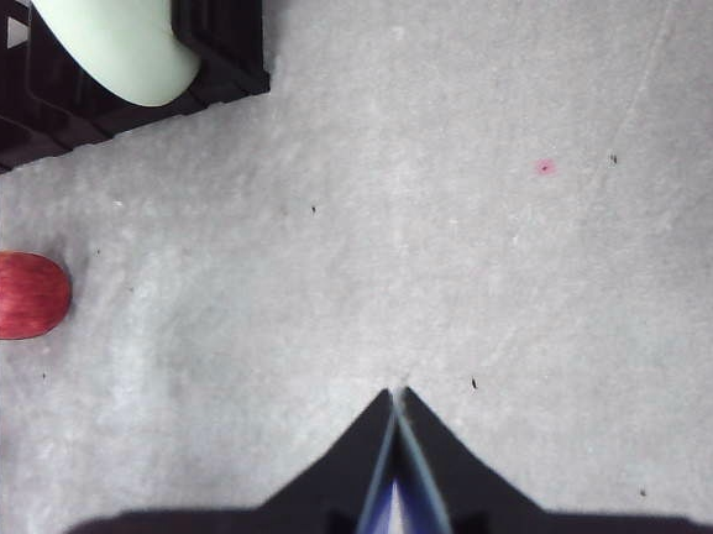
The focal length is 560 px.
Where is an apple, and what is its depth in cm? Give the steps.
Position in the image: (27, 293)
Endpoints: (33, 254), (33, 338)
Size in pixels = 338 - 254 = 84 px
Real size ≈ 6.9 cm
Depth = focal length * real size / size in pixels = 560 * 6.9 / 84 = 46.0 cm
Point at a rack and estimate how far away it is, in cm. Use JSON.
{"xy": [223, 48], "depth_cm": 37.6}
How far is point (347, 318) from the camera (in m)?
0.37
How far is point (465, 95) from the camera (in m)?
0.35
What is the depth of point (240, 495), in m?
0.39
